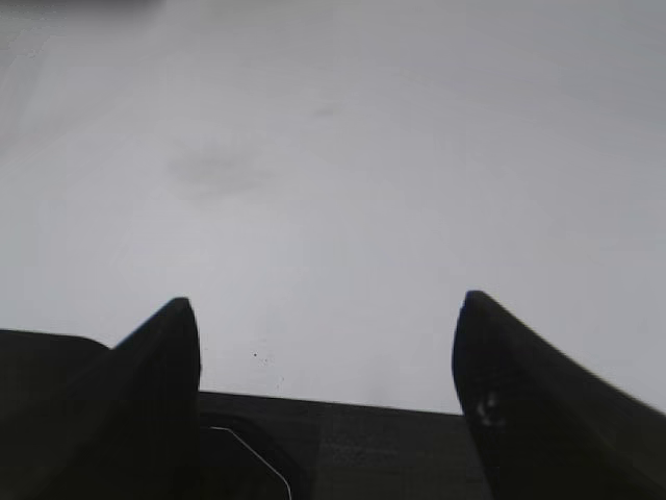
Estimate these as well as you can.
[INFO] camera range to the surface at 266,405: 0.30 meters
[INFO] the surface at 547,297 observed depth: 0.32 meters
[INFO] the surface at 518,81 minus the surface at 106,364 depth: 0.27 meters
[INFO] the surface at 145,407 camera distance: 0.09 meters
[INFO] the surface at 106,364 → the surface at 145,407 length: 0.01 meters
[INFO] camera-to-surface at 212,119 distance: 0.35 meters
